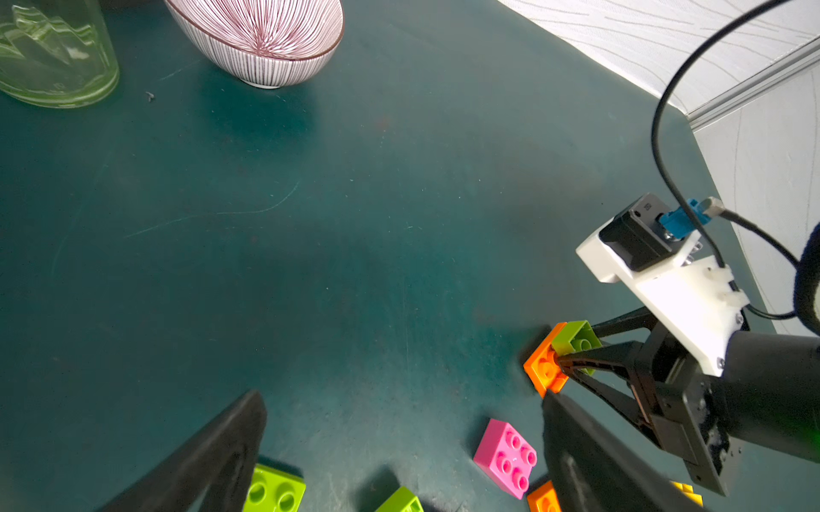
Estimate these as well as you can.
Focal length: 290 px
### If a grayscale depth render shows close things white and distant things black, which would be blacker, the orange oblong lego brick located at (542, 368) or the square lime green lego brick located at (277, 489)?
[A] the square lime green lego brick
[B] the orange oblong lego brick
[B] the orange oblong lego brick

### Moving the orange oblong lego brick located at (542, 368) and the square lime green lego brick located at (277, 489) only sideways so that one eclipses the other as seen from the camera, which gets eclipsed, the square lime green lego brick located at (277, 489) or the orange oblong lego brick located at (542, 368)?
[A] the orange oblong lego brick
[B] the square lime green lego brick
[A] the orange oblong lego brick

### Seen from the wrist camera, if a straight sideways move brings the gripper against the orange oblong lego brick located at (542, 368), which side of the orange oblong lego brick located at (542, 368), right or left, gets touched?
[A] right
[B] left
[B] left

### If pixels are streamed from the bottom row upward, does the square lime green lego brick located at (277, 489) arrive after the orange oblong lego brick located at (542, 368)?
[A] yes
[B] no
[B] no

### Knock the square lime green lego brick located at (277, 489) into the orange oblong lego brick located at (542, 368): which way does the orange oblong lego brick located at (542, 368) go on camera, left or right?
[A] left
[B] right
[B] right

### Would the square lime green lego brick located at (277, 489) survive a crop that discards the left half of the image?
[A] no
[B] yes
[A] no

